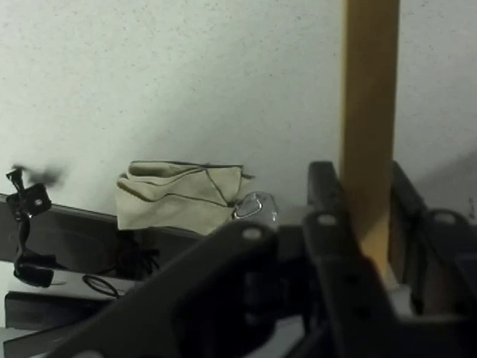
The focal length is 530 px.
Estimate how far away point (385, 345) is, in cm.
7.9
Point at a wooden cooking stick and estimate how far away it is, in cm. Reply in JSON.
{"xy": [371, 33], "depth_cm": 13.1}
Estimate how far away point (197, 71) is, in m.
0.462
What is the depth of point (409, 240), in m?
0.133
